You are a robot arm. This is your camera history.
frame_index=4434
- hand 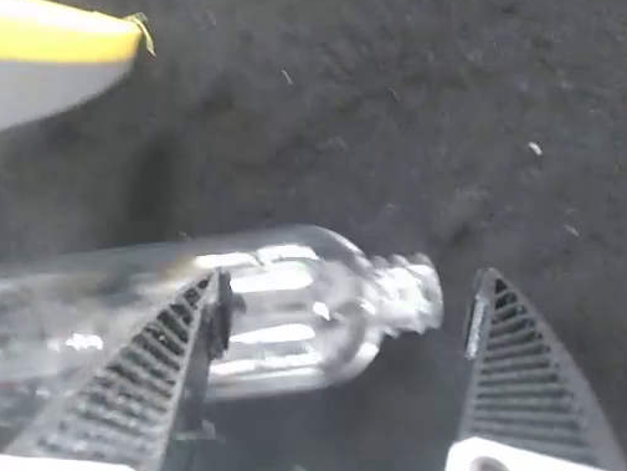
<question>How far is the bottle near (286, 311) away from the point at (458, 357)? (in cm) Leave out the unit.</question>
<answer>5.0</answer>
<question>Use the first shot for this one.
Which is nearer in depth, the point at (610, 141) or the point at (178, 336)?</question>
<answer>point at (178, 336)</answer>
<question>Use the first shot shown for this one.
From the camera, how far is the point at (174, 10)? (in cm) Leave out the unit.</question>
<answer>18.9</answer>
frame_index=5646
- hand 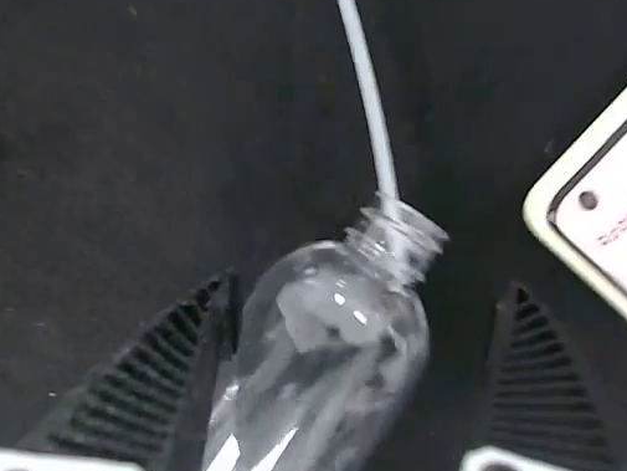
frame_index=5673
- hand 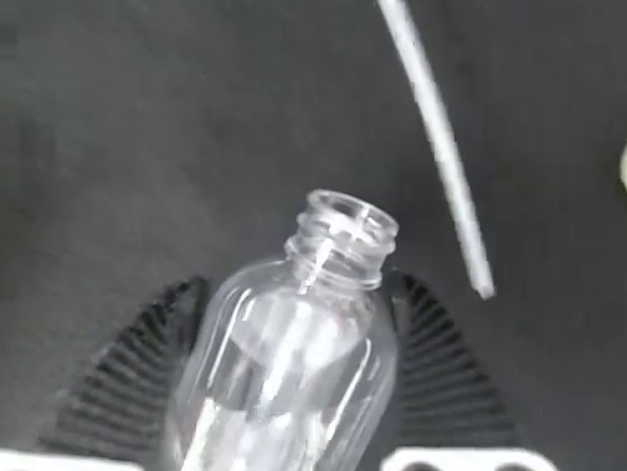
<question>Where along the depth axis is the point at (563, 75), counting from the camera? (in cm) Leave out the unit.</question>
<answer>12.5</answer>
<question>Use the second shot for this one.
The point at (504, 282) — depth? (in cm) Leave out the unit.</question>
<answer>14.8</answer>
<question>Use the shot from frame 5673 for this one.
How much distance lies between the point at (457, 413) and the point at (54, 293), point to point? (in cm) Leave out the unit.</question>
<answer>11.1</answer>
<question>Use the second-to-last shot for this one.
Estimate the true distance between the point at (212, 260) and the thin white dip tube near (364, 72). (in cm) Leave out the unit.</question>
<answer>6.3</answer>
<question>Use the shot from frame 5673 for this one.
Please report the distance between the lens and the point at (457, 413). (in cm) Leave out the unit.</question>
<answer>9.3</answer>
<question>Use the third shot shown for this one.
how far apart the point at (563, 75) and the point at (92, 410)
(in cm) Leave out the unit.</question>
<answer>11.5</answer>
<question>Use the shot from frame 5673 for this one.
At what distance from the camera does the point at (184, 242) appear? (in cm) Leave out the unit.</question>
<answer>14.4</answer>
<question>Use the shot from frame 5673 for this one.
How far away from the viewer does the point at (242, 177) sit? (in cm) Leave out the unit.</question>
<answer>13.8</answer>
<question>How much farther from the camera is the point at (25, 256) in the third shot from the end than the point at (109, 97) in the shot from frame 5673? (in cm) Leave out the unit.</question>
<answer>3.7</answer>
